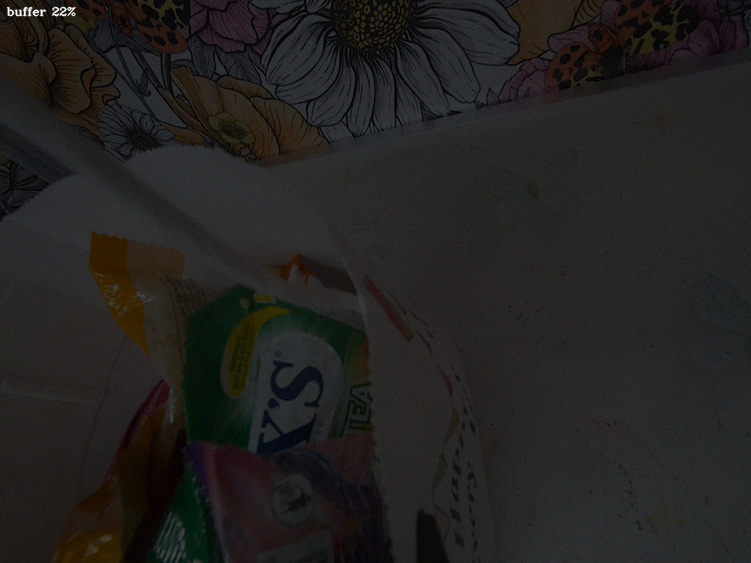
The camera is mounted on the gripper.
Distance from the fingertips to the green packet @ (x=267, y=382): 0.076 m.
